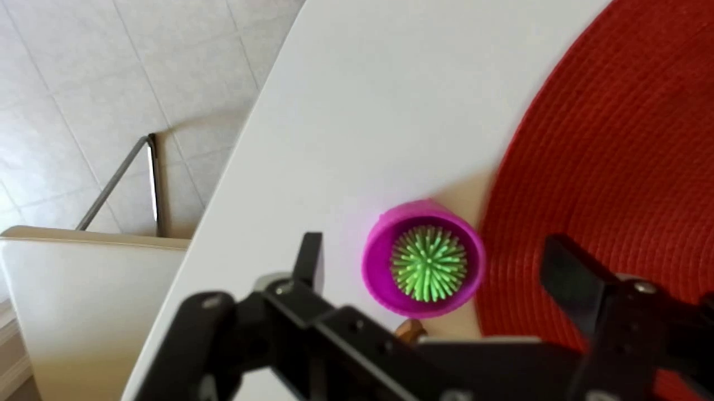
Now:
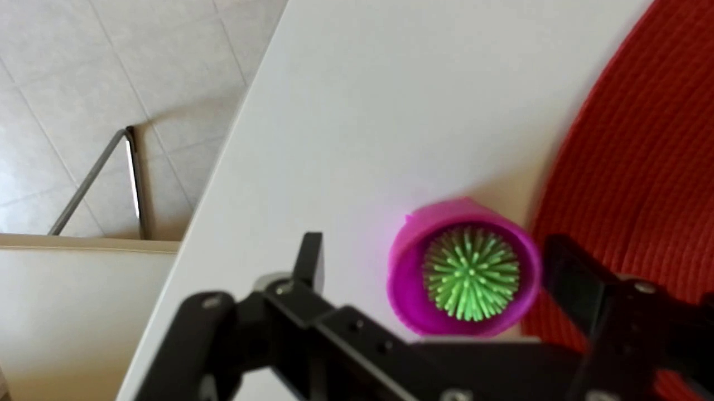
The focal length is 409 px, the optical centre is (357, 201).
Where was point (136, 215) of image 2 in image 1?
[153, 216]
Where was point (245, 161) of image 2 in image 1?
[247, 166]
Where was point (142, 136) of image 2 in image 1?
[163, 143]
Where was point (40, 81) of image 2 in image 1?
[73, 90]
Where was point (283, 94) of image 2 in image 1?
[278, 113]
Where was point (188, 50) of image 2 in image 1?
[209, 65]
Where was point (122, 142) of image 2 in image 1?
[145, 148]
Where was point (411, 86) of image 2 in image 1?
[379, 110]
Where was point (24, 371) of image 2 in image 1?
[46, 356]
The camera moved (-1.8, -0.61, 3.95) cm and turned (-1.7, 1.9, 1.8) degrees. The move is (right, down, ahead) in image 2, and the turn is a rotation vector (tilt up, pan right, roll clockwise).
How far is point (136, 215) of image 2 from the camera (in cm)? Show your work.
Match in image 1: (153, 216)
Lens distortion: small
Corrected for the turn = (153, 216) rotated by (1.7, -1.9, -1.8) degrees = (136, 211)
Parallax in y = 211 - 215 = -4 px, too small to triangulate
Depth ≈ 101.1 cm
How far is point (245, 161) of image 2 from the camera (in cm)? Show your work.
Match in image 1: (247, 166)
Lens distortion: small
Corrected for the turn = (247, 166) rotated by (1.7, -1.9, -1.8) degrees = (231, 157)
Parallax in x = 231 - 245 = -14 px
Pixels from centre = 231 - 357 = -126 px
Depth = (focal length * move right - pixels from centre * move ahead) / parallax = (409 * (-1.8) - (-126) * 3.95) / (-14) = (-736.2 - (-497.7)) / (-14) = -238.5 / (-14) = 17.0 cm
